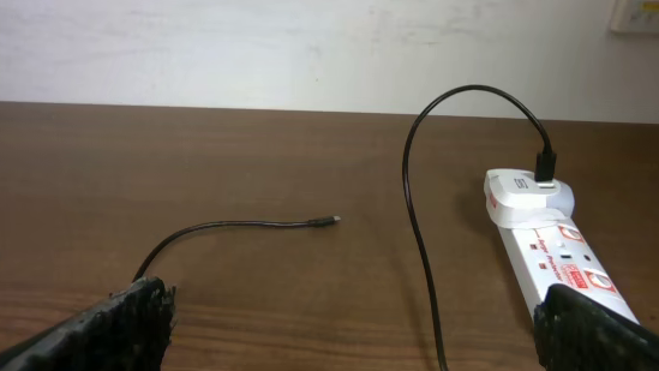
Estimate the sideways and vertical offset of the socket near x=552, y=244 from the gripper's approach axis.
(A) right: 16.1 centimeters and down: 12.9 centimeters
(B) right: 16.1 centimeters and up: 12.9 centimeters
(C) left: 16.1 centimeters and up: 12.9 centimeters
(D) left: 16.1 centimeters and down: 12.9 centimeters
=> A
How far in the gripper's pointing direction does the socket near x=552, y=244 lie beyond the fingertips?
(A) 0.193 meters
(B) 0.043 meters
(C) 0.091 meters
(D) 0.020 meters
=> A
